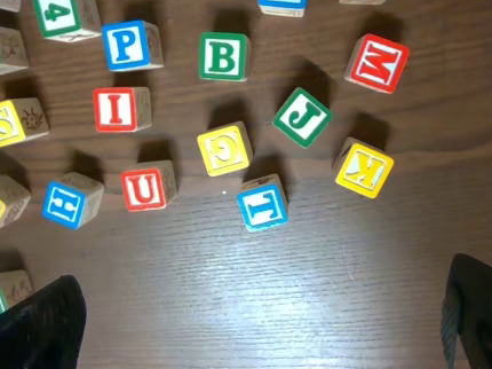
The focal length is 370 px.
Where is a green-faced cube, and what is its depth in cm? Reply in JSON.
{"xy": [66, 9], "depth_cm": 24.9}
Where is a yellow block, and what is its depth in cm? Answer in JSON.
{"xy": [362, 178], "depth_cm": 25.1}
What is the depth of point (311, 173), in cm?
28.5
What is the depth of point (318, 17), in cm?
26.2
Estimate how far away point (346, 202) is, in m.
0.29
